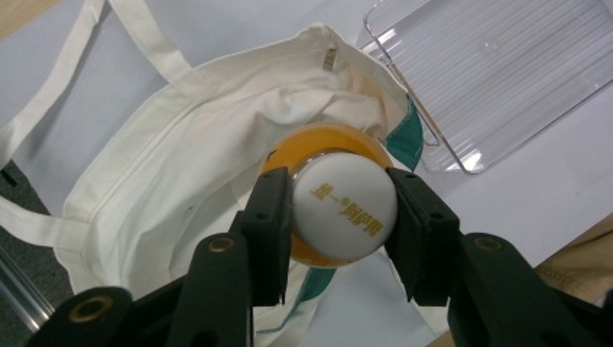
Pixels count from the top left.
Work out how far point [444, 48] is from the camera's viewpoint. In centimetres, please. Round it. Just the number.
32
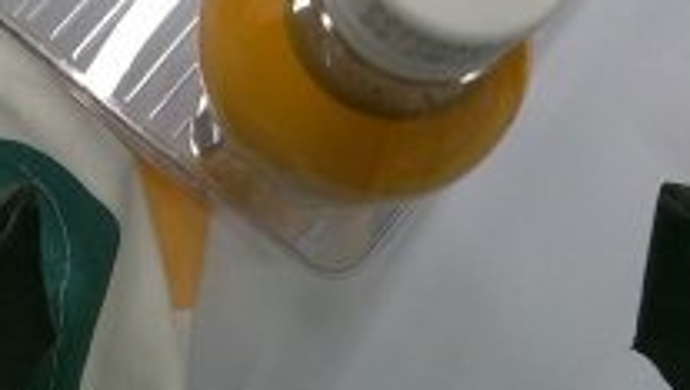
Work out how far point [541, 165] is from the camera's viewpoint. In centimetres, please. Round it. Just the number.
27
